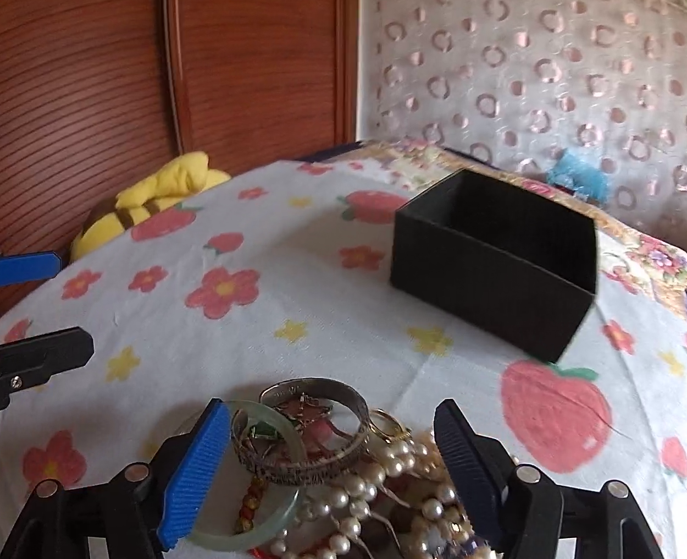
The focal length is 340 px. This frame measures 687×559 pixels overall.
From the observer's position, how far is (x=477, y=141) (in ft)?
6.10

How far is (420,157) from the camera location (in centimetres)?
127.1

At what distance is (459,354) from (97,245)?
1.829ft

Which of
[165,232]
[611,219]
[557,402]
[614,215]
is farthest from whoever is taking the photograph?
[614,215]

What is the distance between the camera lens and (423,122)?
1993mm

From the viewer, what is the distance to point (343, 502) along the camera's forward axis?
10.1 centimetres

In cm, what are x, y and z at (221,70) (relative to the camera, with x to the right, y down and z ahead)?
(-33.1, -59.6, 77.5)

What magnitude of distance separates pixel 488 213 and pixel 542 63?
1866 millimetres

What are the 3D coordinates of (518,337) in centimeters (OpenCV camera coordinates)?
(10.6, 3.3, 18.4)

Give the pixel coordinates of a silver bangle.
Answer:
(312, 432)

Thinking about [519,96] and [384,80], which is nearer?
[519,96]

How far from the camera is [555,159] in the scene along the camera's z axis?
1621mm

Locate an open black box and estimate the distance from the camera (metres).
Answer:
(494, 262), 0.173 metres

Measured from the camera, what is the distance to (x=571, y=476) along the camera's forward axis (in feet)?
0.39

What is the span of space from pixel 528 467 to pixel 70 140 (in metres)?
0.90

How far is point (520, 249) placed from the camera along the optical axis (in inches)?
10.55

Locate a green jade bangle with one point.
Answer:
(252, 498)

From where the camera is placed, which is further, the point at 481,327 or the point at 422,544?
the point at 481,327

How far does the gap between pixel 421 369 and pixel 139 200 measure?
1.897ft

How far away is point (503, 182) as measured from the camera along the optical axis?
259 mm
